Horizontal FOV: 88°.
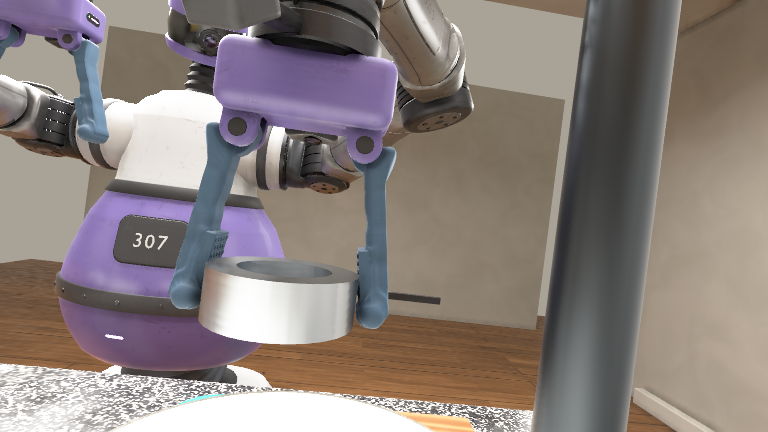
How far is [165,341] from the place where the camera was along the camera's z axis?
659mm

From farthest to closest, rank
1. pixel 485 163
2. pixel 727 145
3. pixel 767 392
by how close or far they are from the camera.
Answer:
1. pixel 485 163
2. pixel 727 145
3. pixel 767 392

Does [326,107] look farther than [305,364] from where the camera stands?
No

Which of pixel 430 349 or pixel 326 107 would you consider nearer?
pixel 326 107

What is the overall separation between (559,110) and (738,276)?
9.320 ft

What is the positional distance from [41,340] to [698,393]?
4.14m

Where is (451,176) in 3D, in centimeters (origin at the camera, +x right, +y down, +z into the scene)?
(76.7, -44.9, 453.5)

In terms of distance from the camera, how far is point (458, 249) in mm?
4550

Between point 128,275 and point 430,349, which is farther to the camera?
point 430,349

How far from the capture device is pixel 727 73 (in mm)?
2507

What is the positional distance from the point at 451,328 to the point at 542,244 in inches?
58.12

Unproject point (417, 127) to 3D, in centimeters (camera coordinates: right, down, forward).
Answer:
(4.4, -11.6, 52.2)

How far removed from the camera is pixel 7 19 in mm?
364

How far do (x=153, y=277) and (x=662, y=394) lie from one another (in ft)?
10.56

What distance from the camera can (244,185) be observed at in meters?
0.75

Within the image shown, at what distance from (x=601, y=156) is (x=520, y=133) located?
15.734 ft

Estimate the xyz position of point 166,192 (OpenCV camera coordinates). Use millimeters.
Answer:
(-366, -40, 672)

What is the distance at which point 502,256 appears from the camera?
459.6 cm

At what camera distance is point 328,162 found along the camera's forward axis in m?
0.70

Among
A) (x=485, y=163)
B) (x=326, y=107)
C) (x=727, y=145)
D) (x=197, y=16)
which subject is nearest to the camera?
(x=197, y=16)

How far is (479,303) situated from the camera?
4577 mm

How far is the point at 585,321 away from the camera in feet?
0.46

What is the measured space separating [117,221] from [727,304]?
2.98 meters
